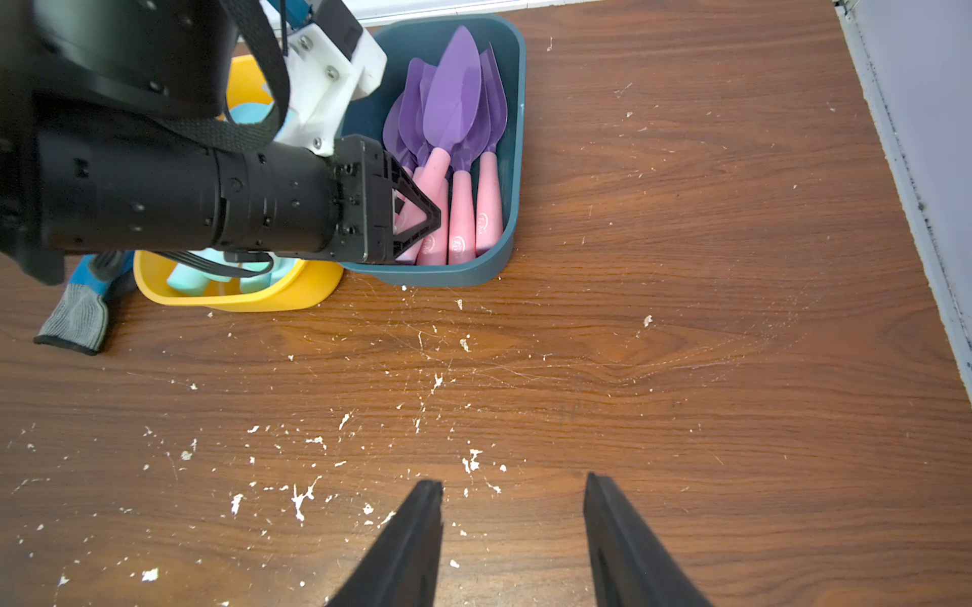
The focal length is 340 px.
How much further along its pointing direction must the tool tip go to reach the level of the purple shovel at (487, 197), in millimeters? The purple shovel at (487, 197) is 272 mm ahead.
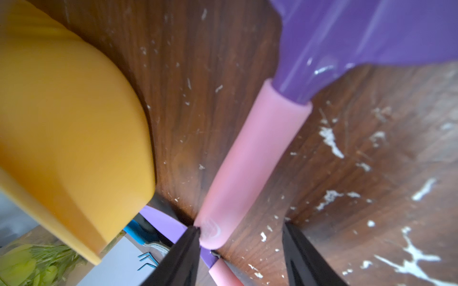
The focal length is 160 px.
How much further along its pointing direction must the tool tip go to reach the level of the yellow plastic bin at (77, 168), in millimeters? The yellow plastic bin at (77, 168) is 8 mm ahead.
